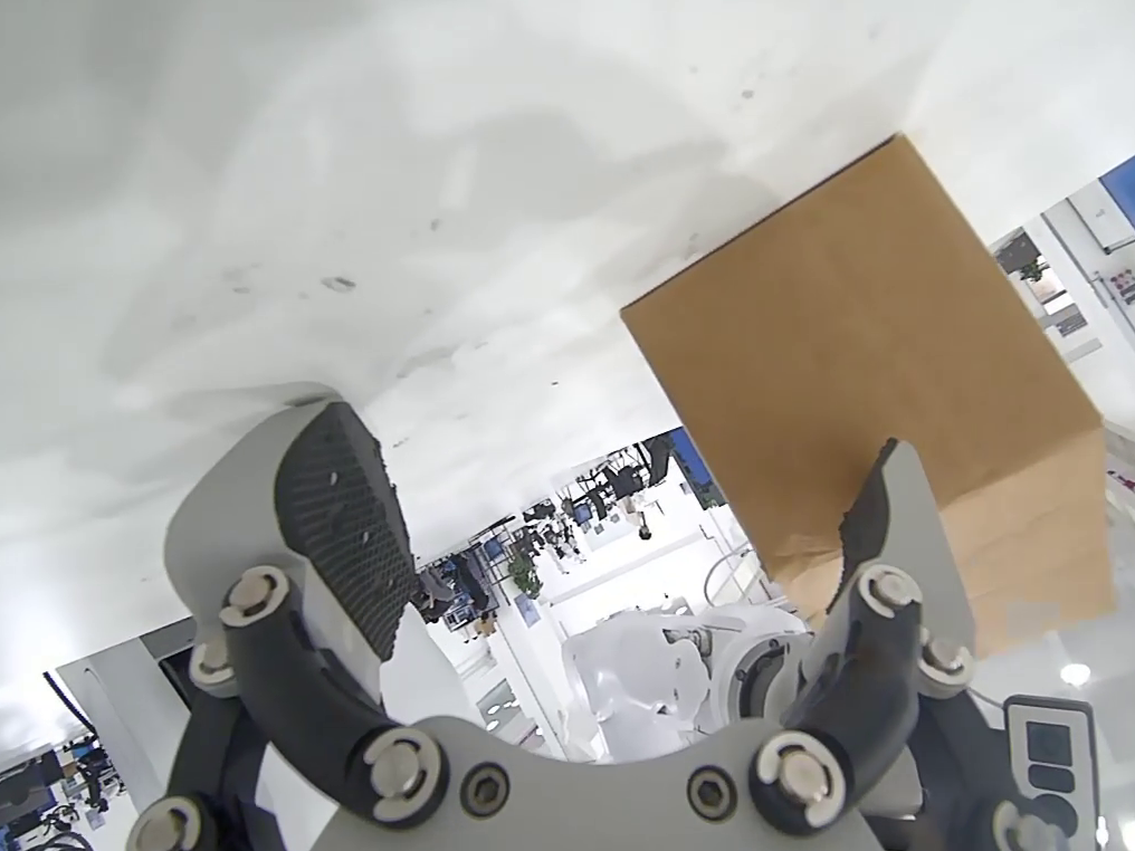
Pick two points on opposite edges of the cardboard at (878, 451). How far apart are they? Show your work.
True size ≈ 7.9 cm
Edge pixels: (749, 533), (1049, 344)
Size in pixels = √((1049 − 749)² + (533 − 344)²) = 355 px
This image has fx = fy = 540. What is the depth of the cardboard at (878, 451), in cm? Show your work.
Distance = focal length × true size ÷ size in pixels = 540 × 7.9 ÷ 355 = 12.0 cm
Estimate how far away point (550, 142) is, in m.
0.065
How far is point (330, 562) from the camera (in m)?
0.087
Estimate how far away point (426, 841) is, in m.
0.053
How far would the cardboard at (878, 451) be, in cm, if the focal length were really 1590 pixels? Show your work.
Distance = focal length × true size ÷ size in pixels = 1590 × 7.9 ÷ 355 = 35.4 cm
